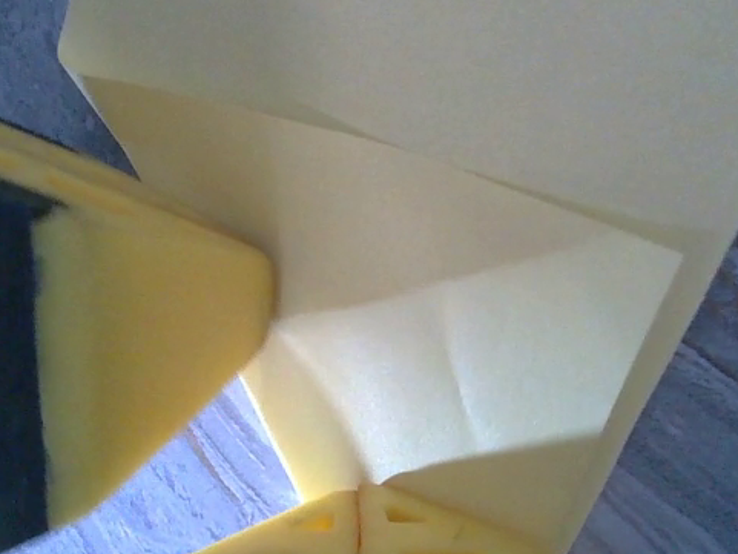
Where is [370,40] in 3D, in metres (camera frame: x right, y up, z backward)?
(0.000, 0.029, -0.073)

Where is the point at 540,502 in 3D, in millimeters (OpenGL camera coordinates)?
(22, -29, -76)

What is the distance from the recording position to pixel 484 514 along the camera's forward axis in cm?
8.1

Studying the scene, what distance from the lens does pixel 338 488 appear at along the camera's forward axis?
0.308ft

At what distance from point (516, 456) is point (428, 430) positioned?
1.2 cm

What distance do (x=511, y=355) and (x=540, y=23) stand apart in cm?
3.7

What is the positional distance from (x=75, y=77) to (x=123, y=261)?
5.8 centimetres

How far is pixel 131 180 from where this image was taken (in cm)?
9.4

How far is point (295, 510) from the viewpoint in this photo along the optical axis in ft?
0.268

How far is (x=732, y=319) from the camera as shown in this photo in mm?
63

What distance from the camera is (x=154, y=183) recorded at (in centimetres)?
9.8

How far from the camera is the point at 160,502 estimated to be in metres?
0.121

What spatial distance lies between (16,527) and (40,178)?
1.44 inches

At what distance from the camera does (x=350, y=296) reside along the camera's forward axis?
0.083 meters

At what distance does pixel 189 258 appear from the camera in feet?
0.230

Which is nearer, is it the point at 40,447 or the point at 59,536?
the point at 40,447

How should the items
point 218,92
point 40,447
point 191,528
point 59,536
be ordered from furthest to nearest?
1. point 59,536
2. point 191,528
3. point 218,92
4. point 40,447

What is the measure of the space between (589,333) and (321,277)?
37 millimetres

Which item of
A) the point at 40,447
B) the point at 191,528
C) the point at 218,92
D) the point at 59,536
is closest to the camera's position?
the point at 40,447

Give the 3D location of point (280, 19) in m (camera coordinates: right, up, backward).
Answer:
(-0.012, 0.034, -0.079)

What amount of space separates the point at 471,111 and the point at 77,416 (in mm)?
54

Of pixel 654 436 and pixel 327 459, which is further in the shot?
pixel 327 459

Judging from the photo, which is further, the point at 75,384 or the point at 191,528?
the point at 191,528
